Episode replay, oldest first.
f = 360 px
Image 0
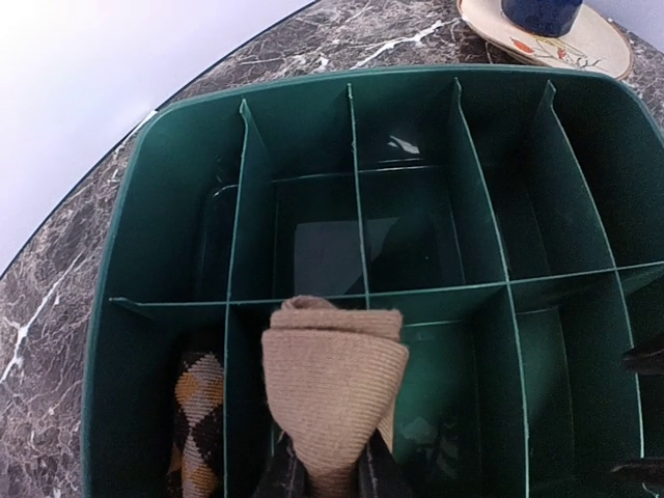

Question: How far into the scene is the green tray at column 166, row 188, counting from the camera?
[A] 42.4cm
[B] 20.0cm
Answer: [B]

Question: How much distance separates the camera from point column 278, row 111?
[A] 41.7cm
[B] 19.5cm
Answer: [B]

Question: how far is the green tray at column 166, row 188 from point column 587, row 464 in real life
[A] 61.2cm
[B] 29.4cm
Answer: [B]

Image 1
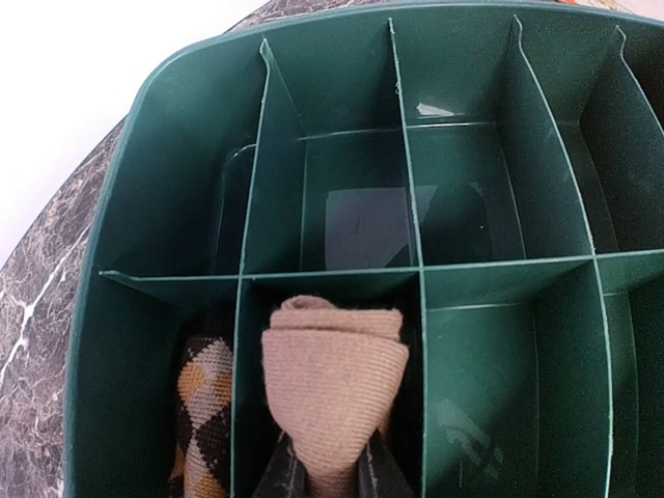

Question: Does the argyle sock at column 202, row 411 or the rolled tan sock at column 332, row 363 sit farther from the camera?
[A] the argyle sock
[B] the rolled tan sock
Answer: [A]

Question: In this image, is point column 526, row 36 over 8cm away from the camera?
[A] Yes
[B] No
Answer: [A]

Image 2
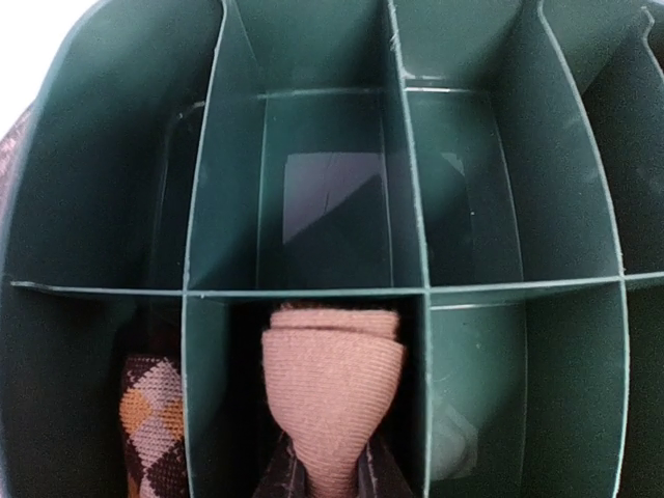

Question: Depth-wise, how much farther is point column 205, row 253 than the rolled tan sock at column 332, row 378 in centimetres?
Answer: 2.1cm

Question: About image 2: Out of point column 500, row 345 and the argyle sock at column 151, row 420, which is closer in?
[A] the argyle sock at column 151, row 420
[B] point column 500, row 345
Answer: [A]

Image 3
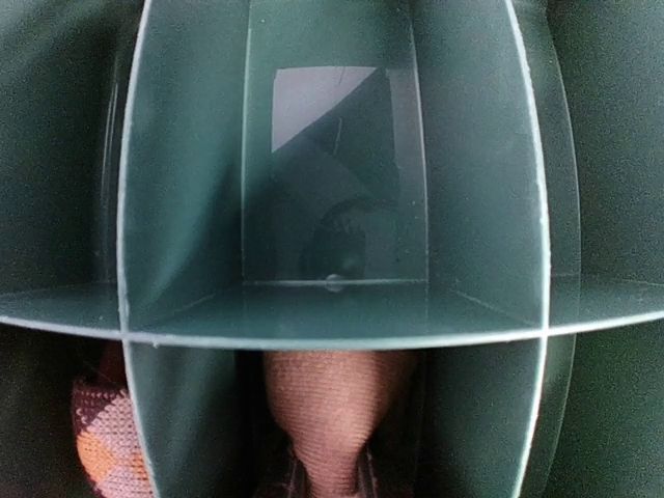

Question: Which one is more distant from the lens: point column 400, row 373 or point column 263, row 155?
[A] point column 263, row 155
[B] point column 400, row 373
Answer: [A]

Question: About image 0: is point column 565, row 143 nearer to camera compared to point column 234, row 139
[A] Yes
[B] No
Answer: [A]

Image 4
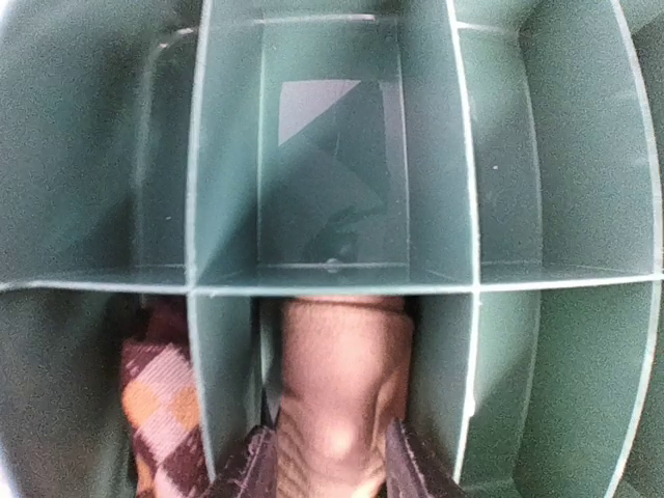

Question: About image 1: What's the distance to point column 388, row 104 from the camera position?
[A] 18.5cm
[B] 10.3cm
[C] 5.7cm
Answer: [A]

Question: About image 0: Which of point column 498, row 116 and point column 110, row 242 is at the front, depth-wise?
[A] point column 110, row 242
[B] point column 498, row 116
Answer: [A]

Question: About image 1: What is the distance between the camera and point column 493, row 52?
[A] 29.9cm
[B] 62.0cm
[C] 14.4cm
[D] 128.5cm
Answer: [C]

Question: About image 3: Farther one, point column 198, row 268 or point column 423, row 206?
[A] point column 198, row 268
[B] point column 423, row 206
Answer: [B]

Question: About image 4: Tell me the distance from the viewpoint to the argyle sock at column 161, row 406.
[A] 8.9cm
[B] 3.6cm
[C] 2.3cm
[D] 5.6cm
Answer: [A]

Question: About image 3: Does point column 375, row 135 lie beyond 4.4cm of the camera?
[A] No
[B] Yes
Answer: [B]

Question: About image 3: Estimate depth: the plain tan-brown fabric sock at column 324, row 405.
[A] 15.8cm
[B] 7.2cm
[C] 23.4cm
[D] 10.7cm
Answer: [B]

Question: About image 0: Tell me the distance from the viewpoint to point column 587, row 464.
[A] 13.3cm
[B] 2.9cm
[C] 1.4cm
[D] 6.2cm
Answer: [A]

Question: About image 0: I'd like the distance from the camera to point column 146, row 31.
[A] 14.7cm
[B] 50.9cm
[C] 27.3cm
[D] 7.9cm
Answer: [C]

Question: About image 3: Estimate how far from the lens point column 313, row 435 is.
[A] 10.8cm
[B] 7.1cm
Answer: [B]

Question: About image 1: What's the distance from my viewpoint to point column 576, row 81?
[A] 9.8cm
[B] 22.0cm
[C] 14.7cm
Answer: [C]

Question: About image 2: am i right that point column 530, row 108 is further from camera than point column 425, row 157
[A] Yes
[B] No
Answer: [B]

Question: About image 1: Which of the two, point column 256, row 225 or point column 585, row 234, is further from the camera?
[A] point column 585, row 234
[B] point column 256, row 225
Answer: [B]

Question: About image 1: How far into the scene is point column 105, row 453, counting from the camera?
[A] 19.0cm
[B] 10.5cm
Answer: [B]

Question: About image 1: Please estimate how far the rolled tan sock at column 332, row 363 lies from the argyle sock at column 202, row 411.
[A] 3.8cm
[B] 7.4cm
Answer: [B]

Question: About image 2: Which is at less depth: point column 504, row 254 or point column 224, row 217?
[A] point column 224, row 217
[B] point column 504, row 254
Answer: [A]

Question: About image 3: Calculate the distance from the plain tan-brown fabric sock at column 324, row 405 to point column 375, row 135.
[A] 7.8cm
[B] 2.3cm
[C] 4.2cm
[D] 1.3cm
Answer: [A]

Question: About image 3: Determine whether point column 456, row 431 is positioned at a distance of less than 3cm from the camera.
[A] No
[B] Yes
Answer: [A]

